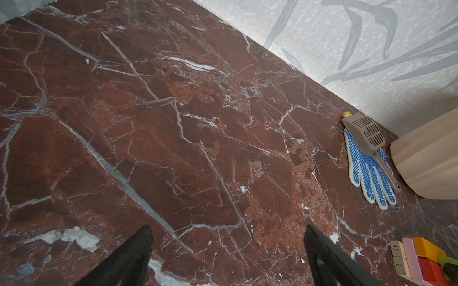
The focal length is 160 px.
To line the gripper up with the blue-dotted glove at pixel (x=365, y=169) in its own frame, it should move 31.1cm right and 12.4cm down.
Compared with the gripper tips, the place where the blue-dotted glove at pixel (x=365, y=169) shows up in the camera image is higher.
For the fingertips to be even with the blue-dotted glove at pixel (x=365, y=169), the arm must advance 23.1cm.
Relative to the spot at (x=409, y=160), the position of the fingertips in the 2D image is lower.
